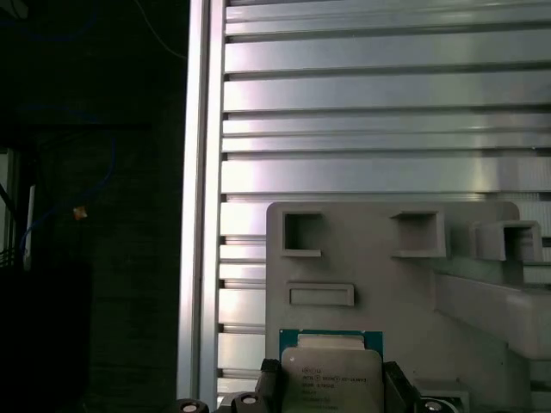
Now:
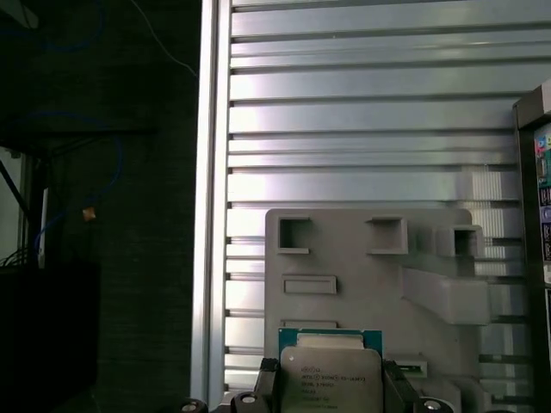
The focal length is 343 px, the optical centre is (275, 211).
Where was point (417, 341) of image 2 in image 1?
[453, 363]
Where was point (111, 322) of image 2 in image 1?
[103, 326]
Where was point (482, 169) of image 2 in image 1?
[528, 153]
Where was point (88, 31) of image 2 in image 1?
[79, 21]
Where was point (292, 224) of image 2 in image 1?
[299, 221]
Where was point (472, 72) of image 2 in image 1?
[517, 37]
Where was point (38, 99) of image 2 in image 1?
[26, 92]
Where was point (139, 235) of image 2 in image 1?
[132, 235]
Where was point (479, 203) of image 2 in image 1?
[525, 195]
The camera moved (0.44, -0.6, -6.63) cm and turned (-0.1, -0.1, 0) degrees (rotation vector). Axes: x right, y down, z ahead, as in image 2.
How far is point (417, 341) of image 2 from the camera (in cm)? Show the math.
In image 1: (453, 363)
Lens distortion: small
Without the rotation = (453, 363) rotated by (0.1, 0.1, 0) degrees = (454, 362)
Parallax in x = 454 - 417 = 37 px
Pixels from centre = 454 - 275 = 179 px
Depth = (focal length * move right - pixels from centre * move ahead) / parallax = (343 * 0.44 - 179 * (-6.63)) / 37 = (150.92 - (-1186.77)) / 37 = 1337.69 / 37 = 36.2 cm
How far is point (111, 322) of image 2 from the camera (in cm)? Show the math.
In image 1: (103, 326)
Lens distortion: small
Without the rotation = (103, 326) rotated by (0.1, 0.1, 0) degrees = (104, 325)
Parallax in x = 104 - 111 = -7 px, too small to triangulate
Depth ≈ 133.4 cm
